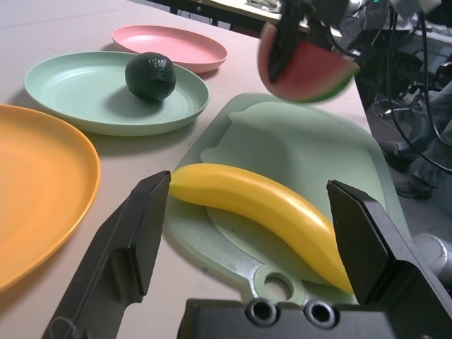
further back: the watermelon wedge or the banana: the watermelon wedge
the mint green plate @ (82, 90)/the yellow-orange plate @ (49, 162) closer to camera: the yellow-orange plate
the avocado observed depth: 29.9 cm
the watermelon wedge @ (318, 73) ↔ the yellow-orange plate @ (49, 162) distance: 26.2 cm
